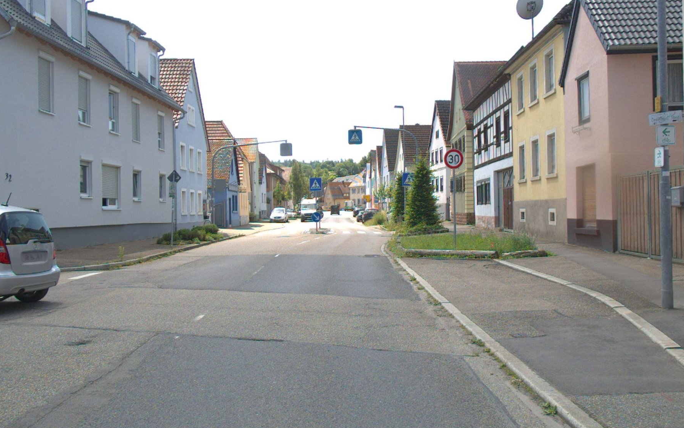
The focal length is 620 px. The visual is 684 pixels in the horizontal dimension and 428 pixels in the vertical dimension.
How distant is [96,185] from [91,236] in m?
1.87

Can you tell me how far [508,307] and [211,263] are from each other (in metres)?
10.2

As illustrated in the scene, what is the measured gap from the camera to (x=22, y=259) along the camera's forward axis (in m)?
8.94

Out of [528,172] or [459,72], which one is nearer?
[528,172]

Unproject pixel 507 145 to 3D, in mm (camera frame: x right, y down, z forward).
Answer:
(7920, -3107, 29557)

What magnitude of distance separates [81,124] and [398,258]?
41.7 feet

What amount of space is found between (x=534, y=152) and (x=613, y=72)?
8627 mm

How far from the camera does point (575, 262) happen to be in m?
14.2

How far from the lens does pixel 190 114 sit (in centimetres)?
3780

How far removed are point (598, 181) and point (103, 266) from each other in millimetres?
13828

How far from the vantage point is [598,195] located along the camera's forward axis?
1760 cm

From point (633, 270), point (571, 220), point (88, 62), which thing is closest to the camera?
point (633, 270)

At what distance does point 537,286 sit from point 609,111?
7.71 metres

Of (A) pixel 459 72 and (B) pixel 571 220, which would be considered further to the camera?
(A) pixel 459 72

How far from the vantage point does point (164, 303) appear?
9.91 meters

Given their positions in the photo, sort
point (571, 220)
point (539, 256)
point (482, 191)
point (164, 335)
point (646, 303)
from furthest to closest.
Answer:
point (482, 191) → point (571, 220) → point (539, 256) → point (646, 303) → point (164, 335)

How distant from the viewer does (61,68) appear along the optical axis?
2107 cm

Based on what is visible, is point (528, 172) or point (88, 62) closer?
point (88, 62)

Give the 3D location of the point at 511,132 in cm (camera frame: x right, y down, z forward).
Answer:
(789, -359, 2875)

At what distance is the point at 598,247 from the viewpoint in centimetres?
1783

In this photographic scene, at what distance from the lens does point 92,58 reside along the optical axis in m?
22.7

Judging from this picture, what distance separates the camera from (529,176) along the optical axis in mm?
25729

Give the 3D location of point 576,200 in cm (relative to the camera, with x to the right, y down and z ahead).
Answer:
(741, -40, 1956)
